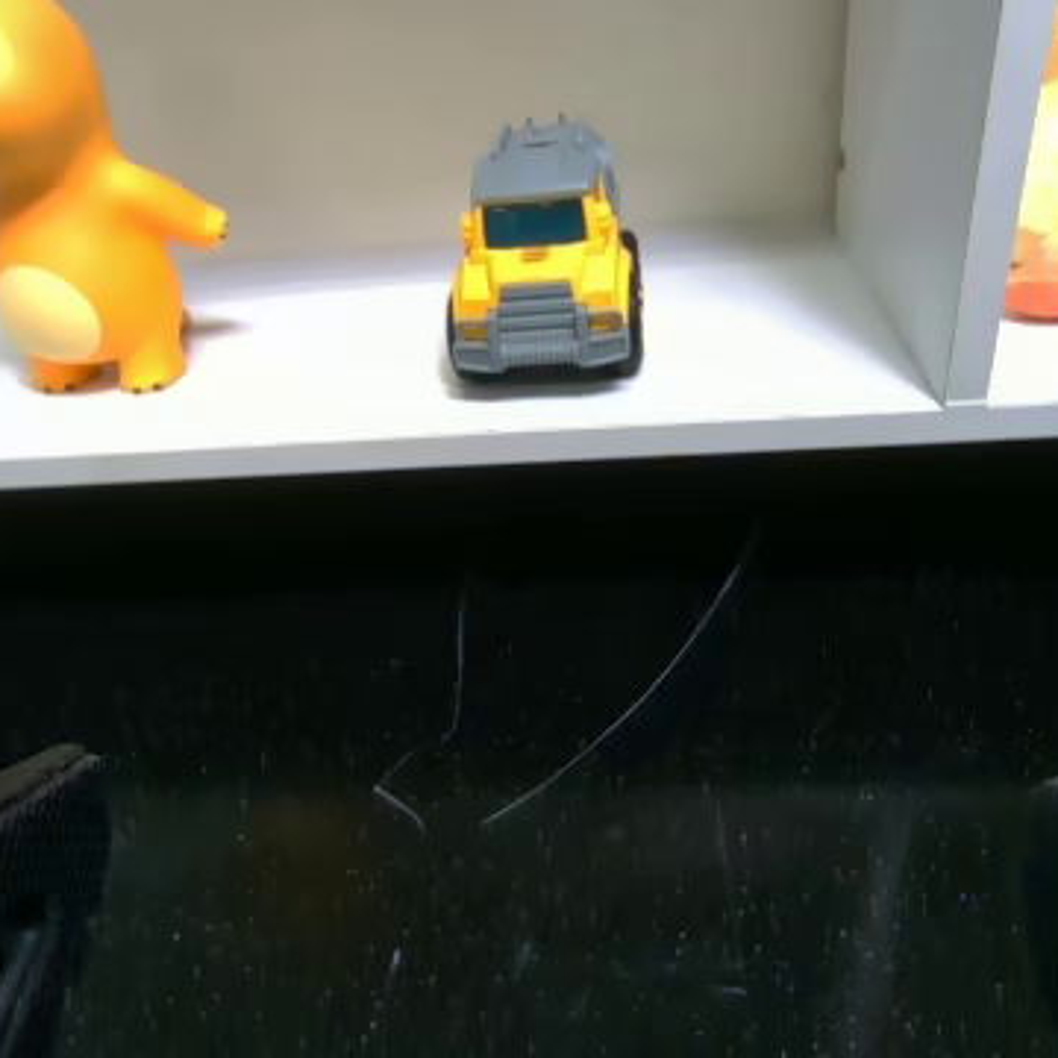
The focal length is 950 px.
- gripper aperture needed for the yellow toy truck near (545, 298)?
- Approximately 6 cm
